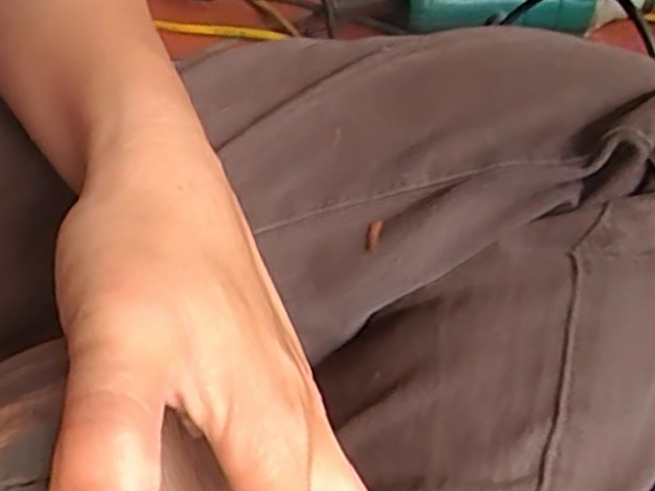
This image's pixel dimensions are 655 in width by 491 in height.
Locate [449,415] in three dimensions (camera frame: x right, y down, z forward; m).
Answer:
(0.037, 0.054, 0.264)

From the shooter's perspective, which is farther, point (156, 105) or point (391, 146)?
point (391, 146)

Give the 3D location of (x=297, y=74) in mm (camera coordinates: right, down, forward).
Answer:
(-13, -70, 331)

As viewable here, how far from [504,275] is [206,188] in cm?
12.0

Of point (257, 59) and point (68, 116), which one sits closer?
point (68, 116)

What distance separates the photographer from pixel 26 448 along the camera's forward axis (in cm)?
16.1

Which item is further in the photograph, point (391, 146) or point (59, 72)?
point (391, 146)

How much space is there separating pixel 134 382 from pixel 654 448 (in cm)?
19.7

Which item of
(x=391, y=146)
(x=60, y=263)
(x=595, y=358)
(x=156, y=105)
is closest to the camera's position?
(x=60, y=263)

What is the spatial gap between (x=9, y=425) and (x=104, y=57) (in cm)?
11.9

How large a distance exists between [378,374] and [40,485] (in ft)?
0.496

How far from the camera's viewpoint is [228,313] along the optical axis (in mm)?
193

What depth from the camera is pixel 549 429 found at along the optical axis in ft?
0.855

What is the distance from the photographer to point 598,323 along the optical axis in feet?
0.914

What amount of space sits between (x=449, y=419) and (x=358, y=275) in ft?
0.188

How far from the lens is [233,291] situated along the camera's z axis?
0.654 ft

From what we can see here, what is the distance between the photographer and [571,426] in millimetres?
262

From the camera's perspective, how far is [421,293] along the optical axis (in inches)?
11.72

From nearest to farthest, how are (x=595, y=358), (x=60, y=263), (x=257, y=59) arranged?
(x=60, y=263), (x=595, y=358), (x=257, y=59)

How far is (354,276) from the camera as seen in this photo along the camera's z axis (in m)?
0.286

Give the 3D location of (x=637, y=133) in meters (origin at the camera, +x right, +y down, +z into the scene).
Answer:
(0.104, -0.038, 0.294)

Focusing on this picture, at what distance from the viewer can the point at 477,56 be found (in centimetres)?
34.1

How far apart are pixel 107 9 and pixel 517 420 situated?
0.188m
